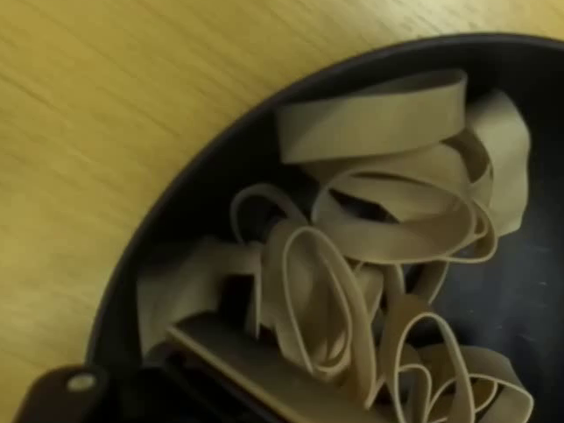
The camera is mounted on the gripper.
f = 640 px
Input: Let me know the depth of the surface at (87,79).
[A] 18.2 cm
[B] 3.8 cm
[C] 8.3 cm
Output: [A] 18.2 cm
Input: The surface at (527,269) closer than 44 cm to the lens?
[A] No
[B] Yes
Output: [B] Yes
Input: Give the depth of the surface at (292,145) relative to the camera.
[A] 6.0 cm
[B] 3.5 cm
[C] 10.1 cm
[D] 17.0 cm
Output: [D] 17.0 cm
